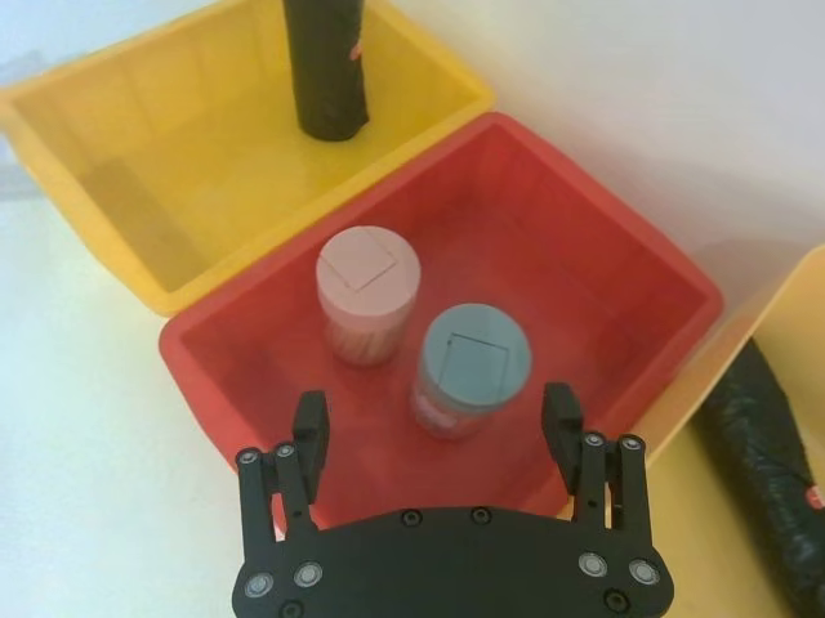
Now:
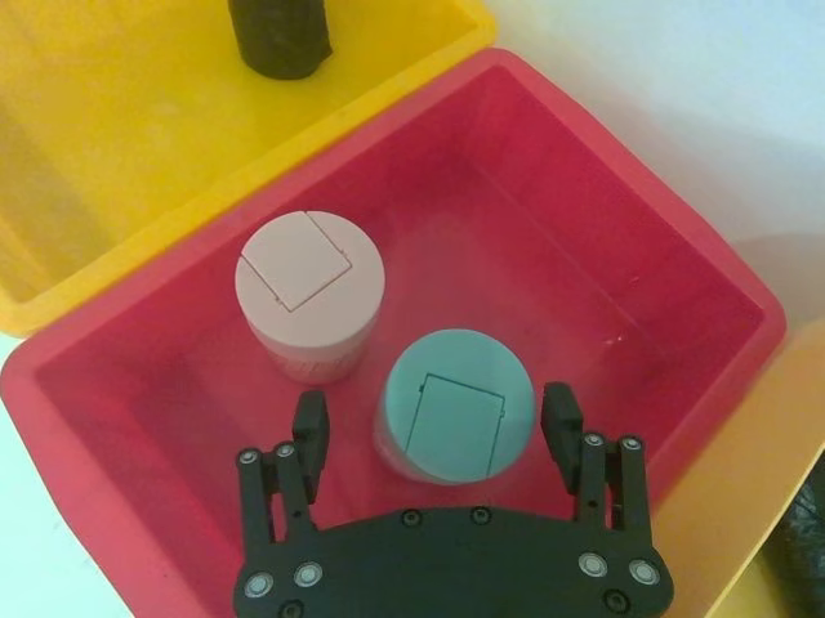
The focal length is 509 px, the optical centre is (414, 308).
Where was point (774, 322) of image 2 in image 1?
[714, 302]
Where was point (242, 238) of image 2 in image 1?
[317, 247]
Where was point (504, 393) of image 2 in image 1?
[509, 346]
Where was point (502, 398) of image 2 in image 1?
[507, 350]
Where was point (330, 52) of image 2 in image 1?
[367, 119]
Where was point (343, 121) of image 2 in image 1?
[384, 166]
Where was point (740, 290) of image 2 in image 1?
[686, 279]
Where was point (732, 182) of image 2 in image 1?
[682, 203]
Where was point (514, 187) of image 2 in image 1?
[514, 215]
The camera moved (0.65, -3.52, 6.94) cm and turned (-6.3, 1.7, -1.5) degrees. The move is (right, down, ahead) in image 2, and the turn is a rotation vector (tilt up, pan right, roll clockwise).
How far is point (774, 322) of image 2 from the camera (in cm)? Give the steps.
Match in image 1: (714, 302)
Lens distortion: small
With the camera's turn undone = (714, 302) rotated by (6.3, -1.7, 1.5) degrees = (697, 254)
Parallax in x = 697 - 774 = -77 px
Pixels from centre = 697 - 414 = 283 px
Depth = (focal length · move right - pixels from centre · move ahead) / parallax = (509 · 0.65 - 283 · 6.94) / (-77) = (330.85 - 1964.02) / (-77) = -1633.17 / (-77) = 21.2 cm
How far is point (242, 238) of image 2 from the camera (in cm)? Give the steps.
Match in image 1: (317, 247)
Lens distortion: small
With the camera's turn undone = (317, 247) rotated by (6.3, -1.7, 1.5) degrees = (302, 186)
Parallax in x = 302 - 242 = 60 px
Pixels from centre = 302 - 414 = -112 px
Depth = (focal length · move right - pixels from centre · move ahead) / parallax = (509 · 0.65 - (-112) · 6.94) / 60 = (330.85 - (-777.28)) / 60 = 1108.13 / 60 = 18.5 cm
